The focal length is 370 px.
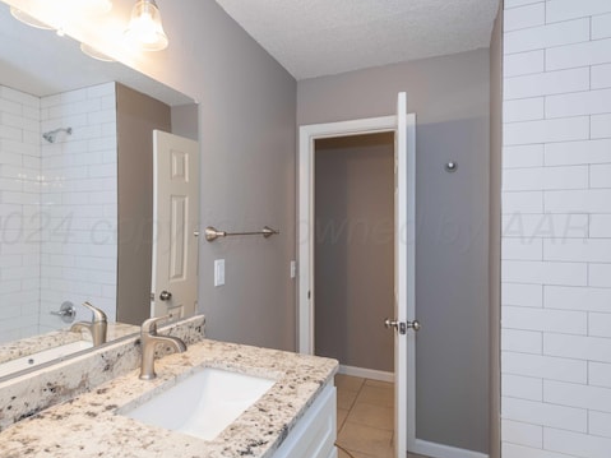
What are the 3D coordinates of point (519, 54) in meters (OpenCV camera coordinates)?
(0.89, -0.74, 1.67)

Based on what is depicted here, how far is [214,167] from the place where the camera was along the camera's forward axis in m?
1.60

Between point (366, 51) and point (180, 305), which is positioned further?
point (366, 51)

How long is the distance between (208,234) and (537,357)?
4.84ft

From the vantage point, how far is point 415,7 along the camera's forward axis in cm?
174

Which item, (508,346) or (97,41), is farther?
(508,346)

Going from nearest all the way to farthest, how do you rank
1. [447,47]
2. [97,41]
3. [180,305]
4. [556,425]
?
[97,41]
[180,305]
[556,425]
[447,47]

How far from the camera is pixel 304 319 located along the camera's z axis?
97.7 inches

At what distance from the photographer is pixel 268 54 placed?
2101 millimetres

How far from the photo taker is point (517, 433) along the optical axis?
5.51 feet

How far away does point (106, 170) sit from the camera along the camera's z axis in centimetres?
104

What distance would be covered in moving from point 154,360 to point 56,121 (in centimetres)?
77

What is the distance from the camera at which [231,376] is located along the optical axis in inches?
46.1

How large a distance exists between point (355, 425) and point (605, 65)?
7.59 ft

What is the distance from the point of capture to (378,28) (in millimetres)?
1906

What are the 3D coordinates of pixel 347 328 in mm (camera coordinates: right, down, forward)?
(361, 894, 3365)

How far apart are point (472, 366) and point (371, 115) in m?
1.57

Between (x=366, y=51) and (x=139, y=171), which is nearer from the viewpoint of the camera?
(x=139, y=171)

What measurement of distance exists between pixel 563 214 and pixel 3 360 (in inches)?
77.1

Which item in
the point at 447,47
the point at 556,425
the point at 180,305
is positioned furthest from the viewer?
the point at 447,47

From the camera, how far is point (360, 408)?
274cm

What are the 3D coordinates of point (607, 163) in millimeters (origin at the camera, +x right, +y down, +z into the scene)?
(1154, -251, 1566)

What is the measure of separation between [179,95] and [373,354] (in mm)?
2720
